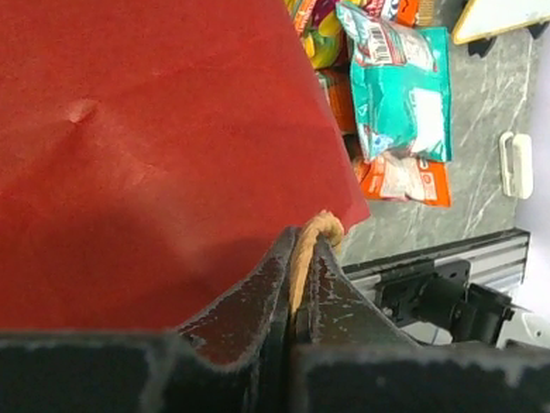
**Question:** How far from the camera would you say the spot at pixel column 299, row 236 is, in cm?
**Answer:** roughly 13.7 centimetres

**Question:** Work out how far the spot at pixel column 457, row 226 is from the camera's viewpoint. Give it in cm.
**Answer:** roughly 77.0 centimetres

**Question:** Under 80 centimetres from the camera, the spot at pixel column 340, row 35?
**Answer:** yes

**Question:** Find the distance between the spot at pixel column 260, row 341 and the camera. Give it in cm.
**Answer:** roughly 7.7 centimetres

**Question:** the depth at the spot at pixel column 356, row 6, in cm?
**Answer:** roughly 43.6 centimetres

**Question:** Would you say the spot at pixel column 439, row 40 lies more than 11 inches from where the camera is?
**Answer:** yes

